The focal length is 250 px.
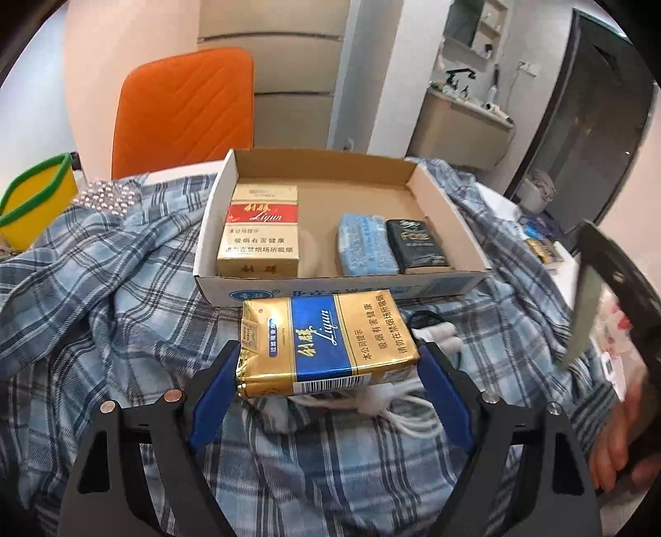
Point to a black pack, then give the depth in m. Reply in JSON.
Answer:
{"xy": [417, 244], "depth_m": 0.227}

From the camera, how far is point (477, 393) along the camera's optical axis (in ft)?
0.218

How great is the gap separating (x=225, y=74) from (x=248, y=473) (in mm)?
593

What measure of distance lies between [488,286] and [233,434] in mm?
264

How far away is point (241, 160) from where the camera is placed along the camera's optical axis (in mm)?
264

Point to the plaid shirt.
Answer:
(103, 298)

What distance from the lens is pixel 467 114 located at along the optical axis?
1043mm

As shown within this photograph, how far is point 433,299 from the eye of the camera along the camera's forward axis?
21.1cm

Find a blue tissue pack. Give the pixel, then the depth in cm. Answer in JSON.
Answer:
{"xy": [364, 244], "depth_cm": 21.0}

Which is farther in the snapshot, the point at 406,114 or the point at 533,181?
the point at 533,181

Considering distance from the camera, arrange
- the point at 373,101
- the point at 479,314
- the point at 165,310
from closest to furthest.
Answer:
the point at 165,310
the point at 479,314
the point at 373,101

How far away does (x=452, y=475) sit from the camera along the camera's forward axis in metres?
0.119

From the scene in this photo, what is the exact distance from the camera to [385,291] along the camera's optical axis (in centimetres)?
13.8

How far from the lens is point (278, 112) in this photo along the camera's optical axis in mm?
803

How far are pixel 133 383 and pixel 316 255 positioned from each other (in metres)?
0.174

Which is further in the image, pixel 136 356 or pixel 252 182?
pixel 252 182

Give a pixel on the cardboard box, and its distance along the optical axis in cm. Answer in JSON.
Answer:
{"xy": [441, 210], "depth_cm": 26.5}

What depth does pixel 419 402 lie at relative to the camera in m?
0.143

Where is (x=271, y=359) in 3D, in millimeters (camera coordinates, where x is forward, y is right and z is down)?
(100, -24, 35)

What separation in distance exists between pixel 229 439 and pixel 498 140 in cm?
191.5

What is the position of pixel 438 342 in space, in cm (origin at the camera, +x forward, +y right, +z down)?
(16.5, 7.8, 4.8)

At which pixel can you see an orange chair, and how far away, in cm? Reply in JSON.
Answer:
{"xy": [186, 116], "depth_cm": 39.5}

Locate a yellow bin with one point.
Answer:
(37, 198)
